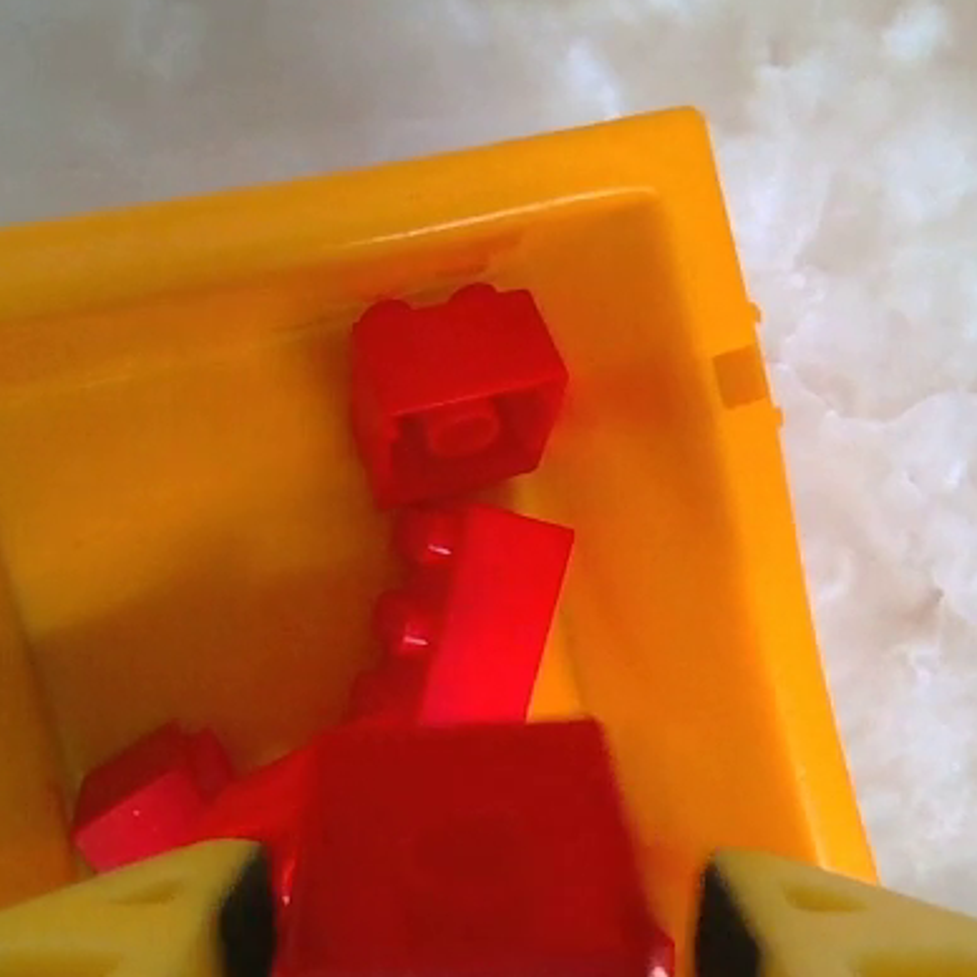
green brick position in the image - No green brick in view
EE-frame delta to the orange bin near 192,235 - 0.033 m to the left, 0.053 m up and 0.045 m forward
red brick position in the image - 457,915
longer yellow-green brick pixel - Not in this picture
